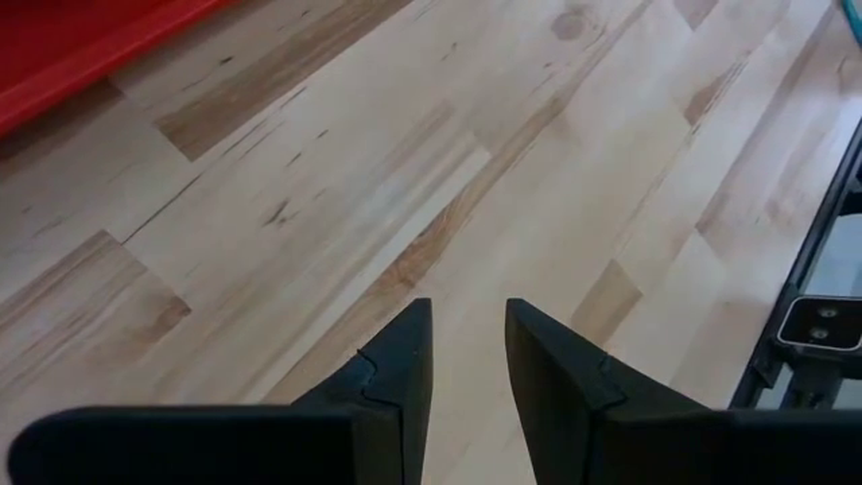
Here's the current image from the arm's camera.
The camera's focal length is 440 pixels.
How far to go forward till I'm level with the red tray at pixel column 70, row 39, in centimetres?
8 cm
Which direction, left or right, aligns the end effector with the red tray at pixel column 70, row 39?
left
